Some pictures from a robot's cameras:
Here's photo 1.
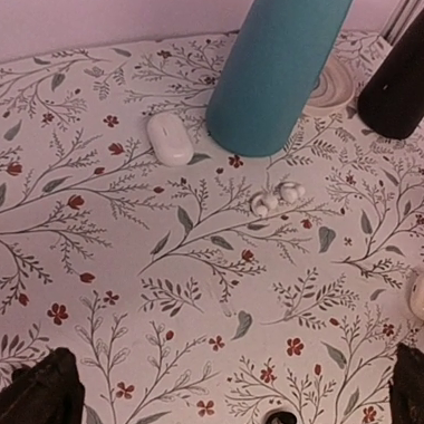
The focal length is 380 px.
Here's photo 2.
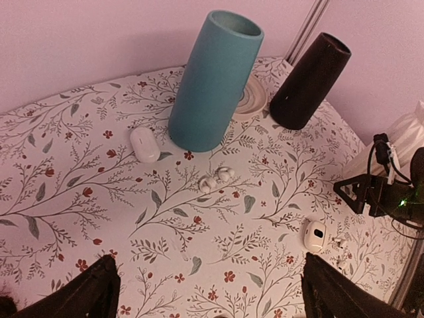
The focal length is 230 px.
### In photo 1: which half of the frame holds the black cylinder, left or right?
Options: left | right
right

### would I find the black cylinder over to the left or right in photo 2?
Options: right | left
right

